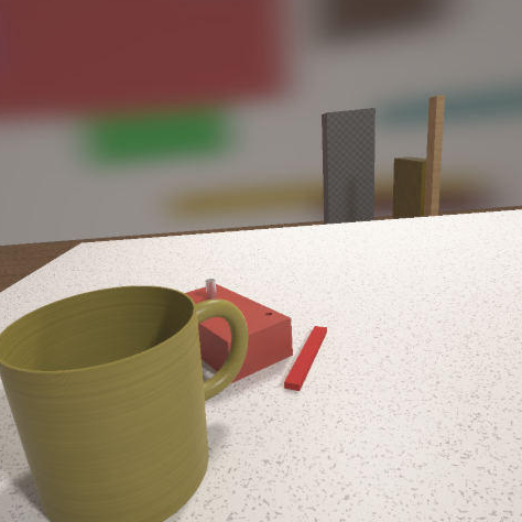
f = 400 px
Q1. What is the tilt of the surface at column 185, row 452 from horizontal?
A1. 88 degrees

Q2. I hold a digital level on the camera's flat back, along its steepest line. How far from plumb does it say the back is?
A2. 17 degrees

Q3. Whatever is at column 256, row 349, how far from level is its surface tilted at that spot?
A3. 90 degrees

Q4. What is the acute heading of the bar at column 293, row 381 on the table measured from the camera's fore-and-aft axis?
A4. 21 degrees

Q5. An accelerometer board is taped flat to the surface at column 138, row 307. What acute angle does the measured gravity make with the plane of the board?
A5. 1 degree

